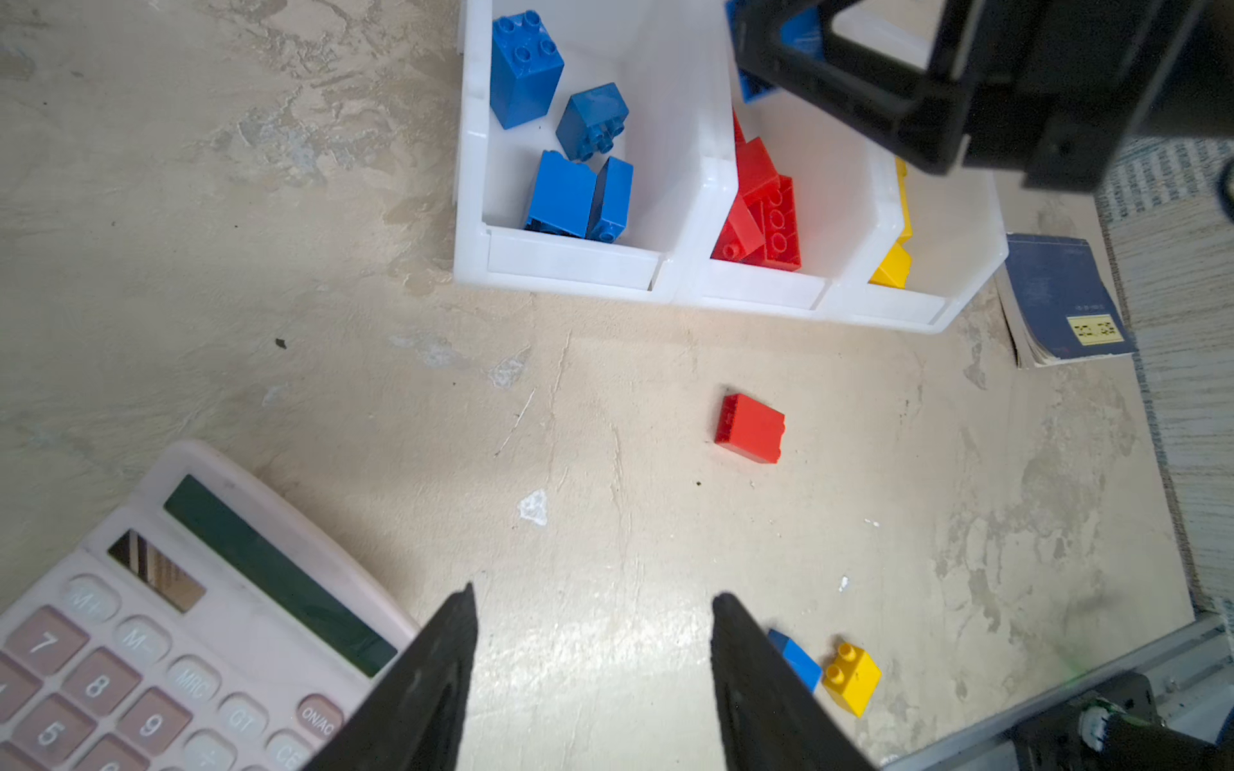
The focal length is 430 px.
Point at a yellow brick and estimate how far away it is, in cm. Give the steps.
Position in the image: (850, 678)
Endpoints: (837, 703), (866, 653)
Apparent size = sqrt((866 - 837)**2 + (703 - 653)**2) = 58 px
Real size ~ 3.4 cm
Distance = focal length * real size / apparent size = 430 * 3.4 / 58 = 25.2 cm
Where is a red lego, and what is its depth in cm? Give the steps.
Position in the image: (752, 424)
Endpoints: (720, 414), (780, 442)
Apparent size = sqrt((780 - 720)**2 + (442 - 414)**2) = 66 px
Real size ~ 4.3 cm
Distance = focal length * real size / apparent size = 430 * 4.3 / 66 = 28.0 cm
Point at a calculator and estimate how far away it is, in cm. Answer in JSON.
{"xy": [203, 640], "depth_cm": 15.8}
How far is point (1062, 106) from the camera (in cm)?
9.4
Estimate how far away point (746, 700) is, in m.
0.07
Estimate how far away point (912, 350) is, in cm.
36.9
